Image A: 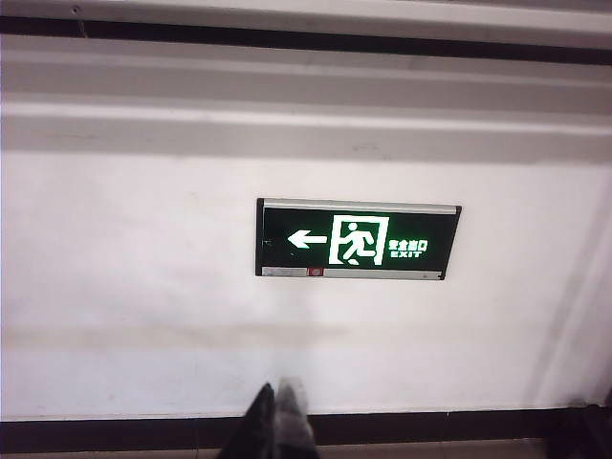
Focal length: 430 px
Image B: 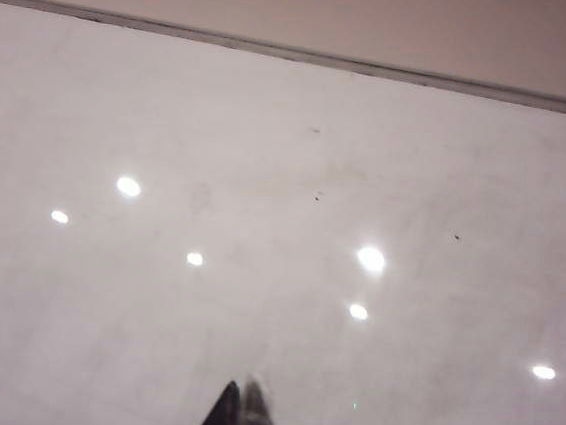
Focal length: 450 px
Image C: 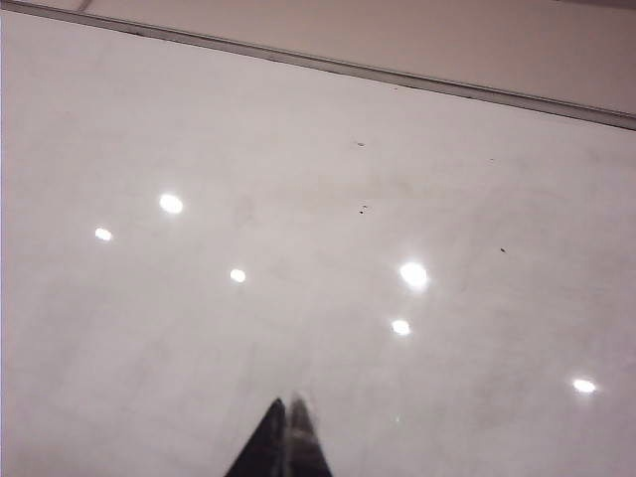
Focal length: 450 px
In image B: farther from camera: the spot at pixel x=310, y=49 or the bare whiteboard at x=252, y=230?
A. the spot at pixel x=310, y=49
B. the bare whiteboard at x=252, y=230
A
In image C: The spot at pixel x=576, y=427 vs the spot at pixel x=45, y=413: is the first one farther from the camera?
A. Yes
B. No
B
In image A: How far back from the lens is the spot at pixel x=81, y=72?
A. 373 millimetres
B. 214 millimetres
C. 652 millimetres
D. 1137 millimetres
C
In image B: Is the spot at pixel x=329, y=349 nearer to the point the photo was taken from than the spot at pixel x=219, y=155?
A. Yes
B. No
A
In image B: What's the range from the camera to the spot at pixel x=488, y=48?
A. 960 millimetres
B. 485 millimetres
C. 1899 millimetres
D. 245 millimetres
B
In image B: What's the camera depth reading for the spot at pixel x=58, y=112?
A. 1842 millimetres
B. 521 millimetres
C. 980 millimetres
B
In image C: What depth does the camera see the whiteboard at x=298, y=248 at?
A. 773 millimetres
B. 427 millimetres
B
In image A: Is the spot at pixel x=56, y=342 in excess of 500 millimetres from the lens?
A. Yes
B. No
A
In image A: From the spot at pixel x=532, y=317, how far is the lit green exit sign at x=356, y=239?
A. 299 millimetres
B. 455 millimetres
B
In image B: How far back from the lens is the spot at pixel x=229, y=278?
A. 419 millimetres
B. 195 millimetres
A
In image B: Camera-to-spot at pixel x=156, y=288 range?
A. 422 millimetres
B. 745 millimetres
A
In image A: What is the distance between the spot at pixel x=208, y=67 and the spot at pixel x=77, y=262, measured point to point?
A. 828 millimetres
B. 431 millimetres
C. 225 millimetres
B
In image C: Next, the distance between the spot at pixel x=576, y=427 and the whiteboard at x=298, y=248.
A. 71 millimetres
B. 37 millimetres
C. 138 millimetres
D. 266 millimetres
D
